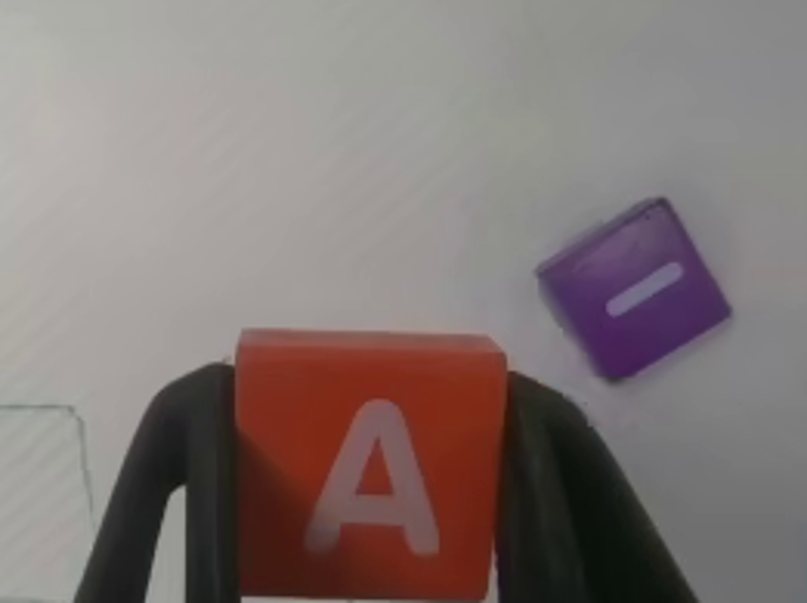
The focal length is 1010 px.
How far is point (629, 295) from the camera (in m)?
0.213
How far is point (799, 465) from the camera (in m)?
0.233
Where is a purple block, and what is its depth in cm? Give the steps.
Location: (632, 286)
Endpoints: (569, 330), (696, 254)
Size in pixels = sqrt((696 - 569)**2 + (330 - 254)**2) = 148 px
Physical size ~ 3.0 cm
Depth = focal length * physical size / size in pixels = 1010 * 3.0 / 148 = 20.5 cm
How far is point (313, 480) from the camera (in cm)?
11.5
